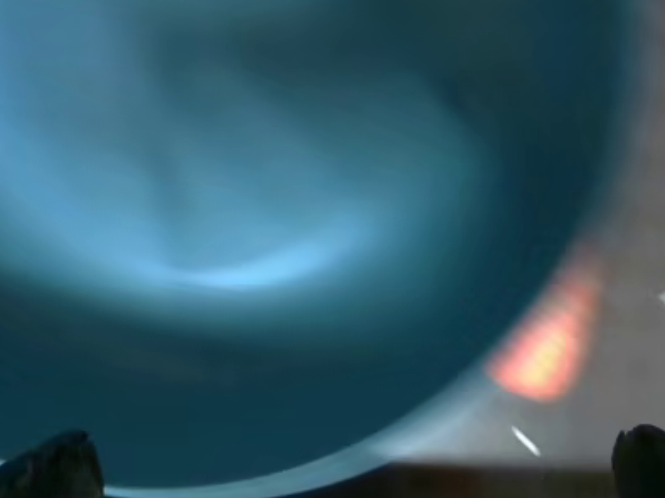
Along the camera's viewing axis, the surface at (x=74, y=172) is 6.4 inches out.
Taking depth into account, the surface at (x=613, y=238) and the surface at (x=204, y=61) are 5.5 inches apart.
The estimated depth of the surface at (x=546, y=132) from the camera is 6.0 inches.
